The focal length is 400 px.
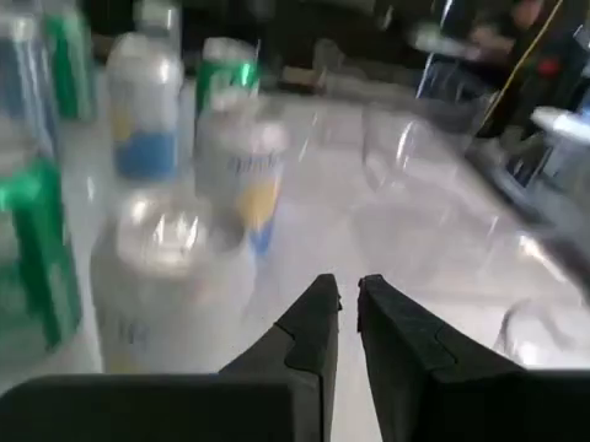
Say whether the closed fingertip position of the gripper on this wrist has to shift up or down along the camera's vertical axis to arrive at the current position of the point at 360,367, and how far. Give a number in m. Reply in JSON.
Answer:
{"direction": "down", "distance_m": 0.086}

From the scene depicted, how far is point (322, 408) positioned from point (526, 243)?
488mm

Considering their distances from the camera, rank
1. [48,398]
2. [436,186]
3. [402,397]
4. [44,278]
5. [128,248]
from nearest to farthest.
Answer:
[48,398] → [402,397] → [128,248] → [44,278] → [436,186]

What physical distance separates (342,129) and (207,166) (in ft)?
1.511

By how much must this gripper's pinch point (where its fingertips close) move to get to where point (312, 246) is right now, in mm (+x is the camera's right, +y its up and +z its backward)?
(3, -6, -288)

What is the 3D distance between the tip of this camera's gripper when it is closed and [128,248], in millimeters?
87

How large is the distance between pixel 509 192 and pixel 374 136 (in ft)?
0.785

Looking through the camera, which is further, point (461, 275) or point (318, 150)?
point (318, 150)

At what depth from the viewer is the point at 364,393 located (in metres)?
0.266

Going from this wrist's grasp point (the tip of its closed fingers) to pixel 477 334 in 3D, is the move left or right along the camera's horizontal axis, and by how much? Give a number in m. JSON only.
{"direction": "right", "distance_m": 0.138}

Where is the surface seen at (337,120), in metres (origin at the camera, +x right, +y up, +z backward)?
(0.079, 0.184, -0.733)

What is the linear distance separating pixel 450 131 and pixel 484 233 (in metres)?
0.320

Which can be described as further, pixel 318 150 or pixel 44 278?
pixel 318 150

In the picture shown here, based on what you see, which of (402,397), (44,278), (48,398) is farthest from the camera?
(44,278)

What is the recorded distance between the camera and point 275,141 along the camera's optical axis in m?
0.278

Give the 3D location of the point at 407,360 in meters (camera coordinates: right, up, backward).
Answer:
(0.019, -0.023, -0.065)

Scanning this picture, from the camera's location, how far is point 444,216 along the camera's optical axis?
0.493m

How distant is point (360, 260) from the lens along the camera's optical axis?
389 mm

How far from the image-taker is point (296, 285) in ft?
1.129

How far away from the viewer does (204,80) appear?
0.329 meters

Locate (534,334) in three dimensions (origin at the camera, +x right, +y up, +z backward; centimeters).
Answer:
(21.0, -10.0, -33.8)

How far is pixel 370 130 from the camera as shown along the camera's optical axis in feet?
2.349

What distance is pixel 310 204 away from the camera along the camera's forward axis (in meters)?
0.462

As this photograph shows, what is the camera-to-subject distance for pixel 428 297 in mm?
359

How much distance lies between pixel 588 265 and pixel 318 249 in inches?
11.35

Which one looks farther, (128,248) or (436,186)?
(436,186)

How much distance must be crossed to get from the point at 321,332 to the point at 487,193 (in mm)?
573
